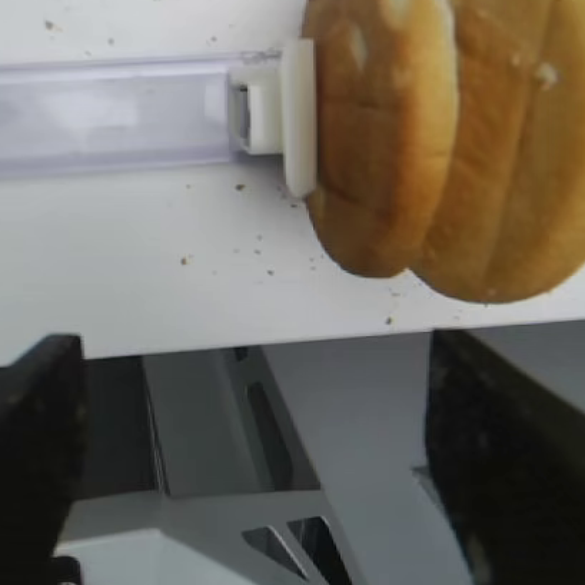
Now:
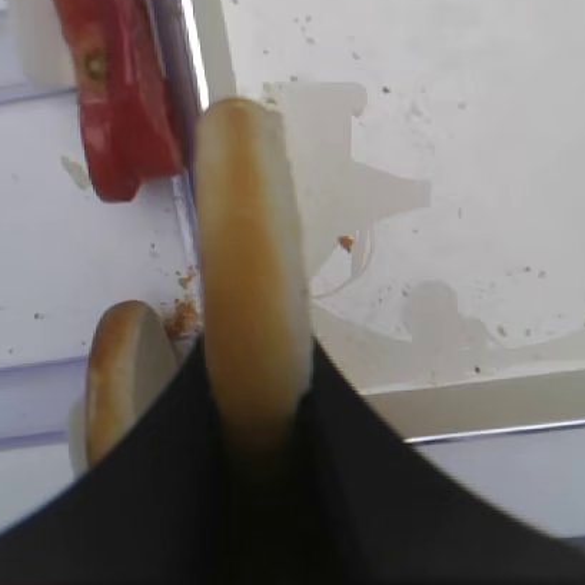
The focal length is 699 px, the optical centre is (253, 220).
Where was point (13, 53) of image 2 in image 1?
out of view
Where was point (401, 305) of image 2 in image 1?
out of view
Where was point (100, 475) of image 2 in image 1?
on the gripper
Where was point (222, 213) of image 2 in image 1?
out of view
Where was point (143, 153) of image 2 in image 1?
out of view
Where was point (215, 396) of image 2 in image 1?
on the gripper
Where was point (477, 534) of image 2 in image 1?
on the gripper
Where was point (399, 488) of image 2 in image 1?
on the gripper
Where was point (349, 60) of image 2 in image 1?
out of view
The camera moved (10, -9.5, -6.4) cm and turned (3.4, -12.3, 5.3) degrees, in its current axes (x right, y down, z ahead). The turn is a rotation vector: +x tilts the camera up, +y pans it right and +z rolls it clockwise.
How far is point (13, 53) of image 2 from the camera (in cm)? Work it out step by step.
In image 1: out of view, so can't triangulate
Depth ≈ 26.9 cm
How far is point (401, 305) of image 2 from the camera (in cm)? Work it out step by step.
In image 1: out of view, so can't triangulate
Depth ≈ 27.1 cm
